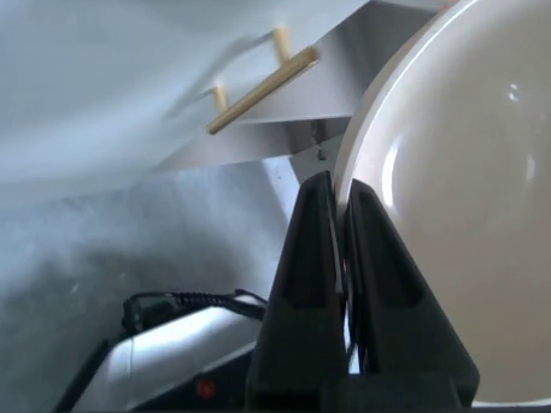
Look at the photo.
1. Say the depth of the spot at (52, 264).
It's about 74.4 centimetres away.
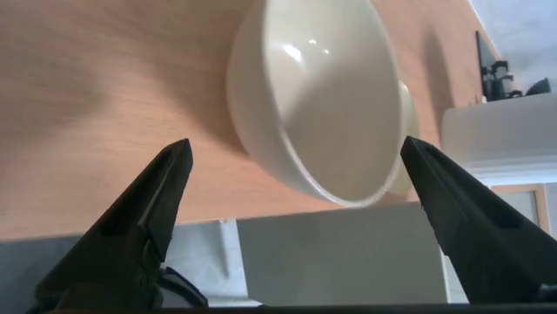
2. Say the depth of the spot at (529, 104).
It's about 48.8 centimetres away.
